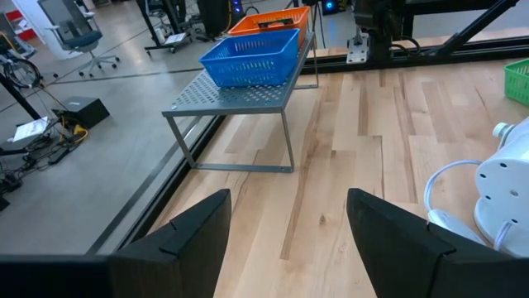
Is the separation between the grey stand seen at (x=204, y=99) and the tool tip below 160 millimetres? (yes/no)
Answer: No
